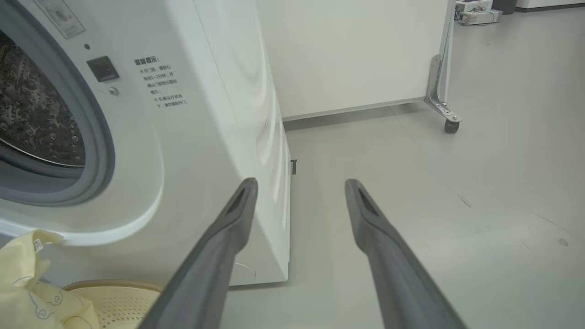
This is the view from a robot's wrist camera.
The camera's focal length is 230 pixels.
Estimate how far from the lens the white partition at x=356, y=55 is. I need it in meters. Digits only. 0.809
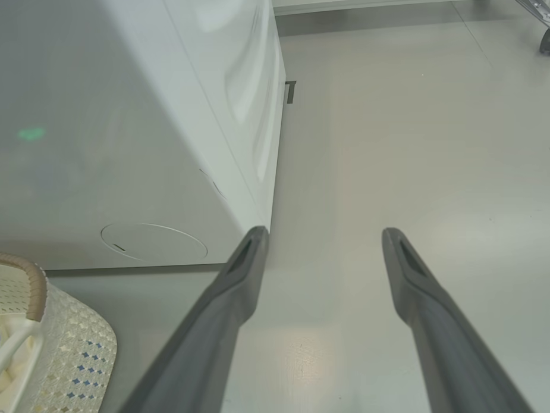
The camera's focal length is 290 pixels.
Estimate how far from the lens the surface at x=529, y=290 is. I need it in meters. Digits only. 0.314
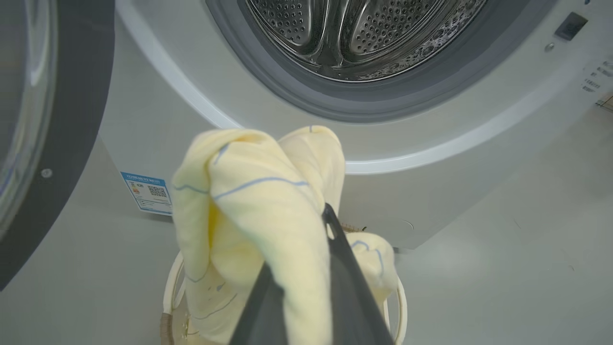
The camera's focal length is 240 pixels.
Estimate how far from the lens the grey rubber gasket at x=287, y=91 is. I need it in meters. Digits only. 0.274
